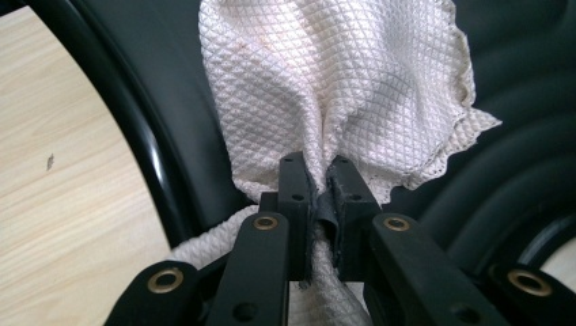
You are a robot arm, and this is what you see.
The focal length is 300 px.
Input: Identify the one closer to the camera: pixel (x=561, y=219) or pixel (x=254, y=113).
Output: pixel (x=254, y=113)
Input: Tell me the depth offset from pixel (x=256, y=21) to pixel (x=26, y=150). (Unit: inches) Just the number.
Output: 6.3
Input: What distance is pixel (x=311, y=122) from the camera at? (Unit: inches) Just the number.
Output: 4.3
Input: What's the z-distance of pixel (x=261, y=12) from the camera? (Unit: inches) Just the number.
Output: 4.8
